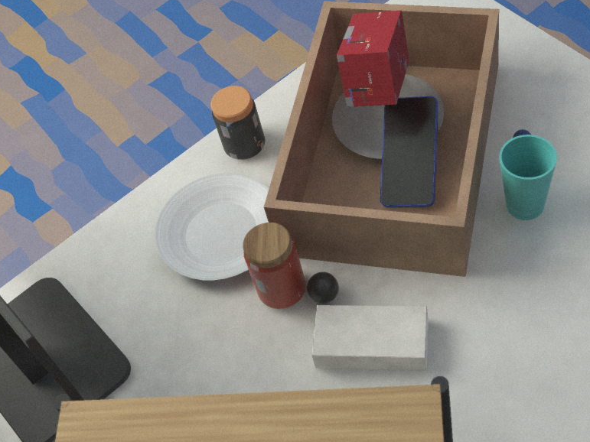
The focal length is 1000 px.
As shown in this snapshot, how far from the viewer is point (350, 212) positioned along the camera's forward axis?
4.193 ft

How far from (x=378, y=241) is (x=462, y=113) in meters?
0.295

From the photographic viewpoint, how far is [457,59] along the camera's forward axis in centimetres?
152.5

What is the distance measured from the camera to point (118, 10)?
107.83 inches

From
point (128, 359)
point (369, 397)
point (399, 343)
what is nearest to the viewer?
point (369, 397)

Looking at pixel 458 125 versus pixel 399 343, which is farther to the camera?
pixel 458 125

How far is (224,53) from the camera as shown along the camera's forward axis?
2.583m

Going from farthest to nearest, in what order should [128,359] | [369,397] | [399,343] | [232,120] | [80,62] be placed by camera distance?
[80,62]
[232,120]
[128,359]
[399,343]
[369,397]

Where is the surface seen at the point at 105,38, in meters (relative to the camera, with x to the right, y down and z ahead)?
(-0.506, -0.489, 2.683)

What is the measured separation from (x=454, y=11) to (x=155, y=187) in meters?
0.512

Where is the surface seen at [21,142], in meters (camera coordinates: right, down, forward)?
(-0.688, -0.197, 2.517)

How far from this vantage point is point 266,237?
1277mm

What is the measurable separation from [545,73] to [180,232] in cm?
59.9

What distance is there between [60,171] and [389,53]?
1323 mm

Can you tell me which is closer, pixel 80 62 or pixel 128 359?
pixel 128 359

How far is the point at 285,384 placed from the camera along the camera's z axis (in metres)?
1.290

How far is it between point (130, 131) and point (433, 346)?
1385mm

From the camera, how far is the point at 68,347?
1.360m

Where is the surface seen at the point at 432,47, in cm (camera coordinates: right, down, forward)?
(20.8, -26.3, 151.4)

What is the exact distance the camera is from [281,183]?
4.353 ft

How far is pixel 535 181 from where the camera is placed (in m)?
1.282

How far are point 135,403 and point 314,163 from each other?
29.01 inches
